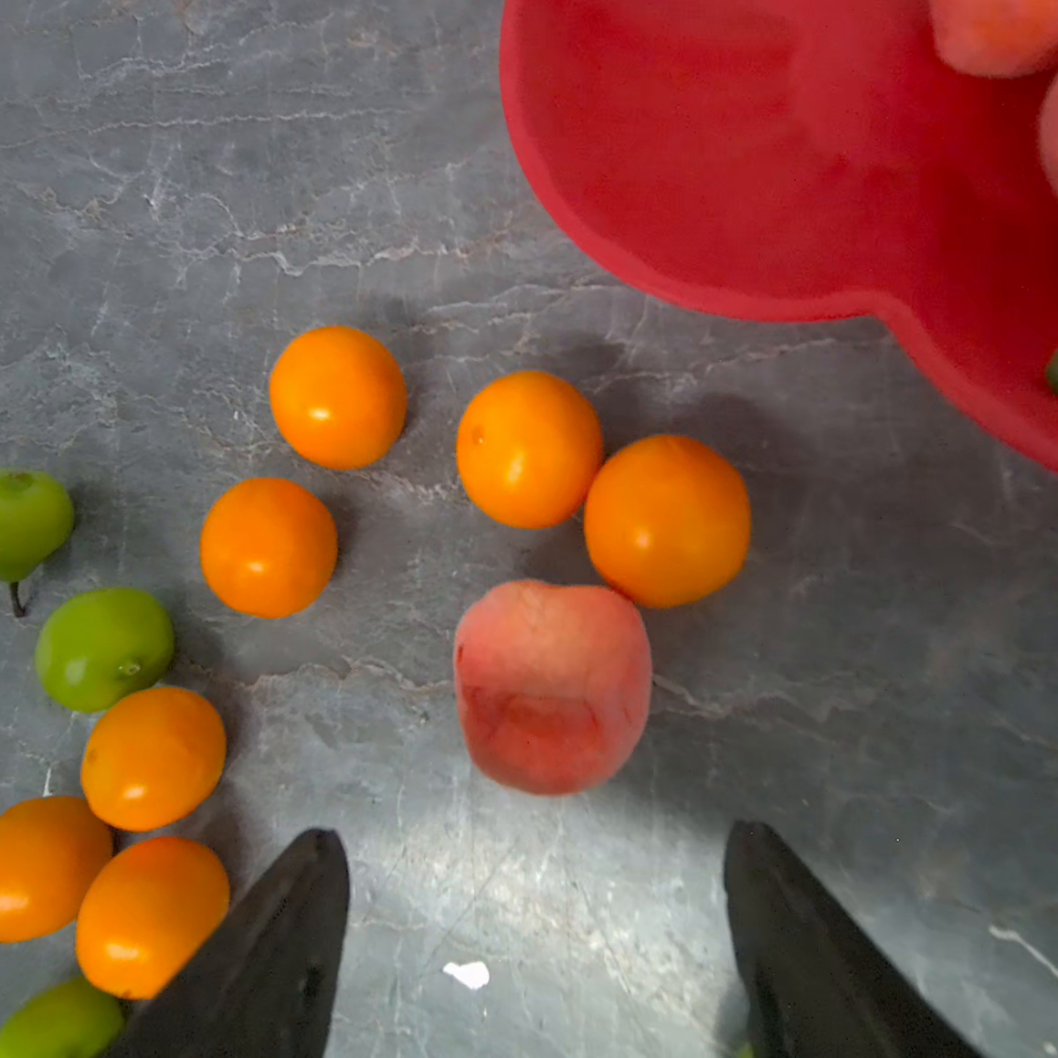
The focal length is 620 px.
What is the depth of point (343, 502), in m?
0.169
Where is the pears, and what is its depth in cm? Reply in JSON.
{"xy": [102, 649], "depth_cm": 15.9}
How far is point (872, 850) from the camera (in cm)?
12.4
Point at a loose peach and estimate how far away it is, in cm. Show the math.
Position in the image: (553, 689)
Endpoints: (456, 688), (650, 688)
Size in the image = 650 - 456 = 194 px
Physical size ≈ 3.7 cm
Depth = focal length · physical size / size in the image = 620 · 3.7 / 194 = 11.8 cm
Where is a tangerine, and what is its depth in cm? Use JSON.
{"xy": [665, 523], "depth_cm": 11.5}
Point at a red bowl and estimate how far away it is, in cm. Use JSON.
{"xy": [767, 153], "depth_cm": 13.1}
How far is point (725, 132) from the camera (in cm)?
12.7
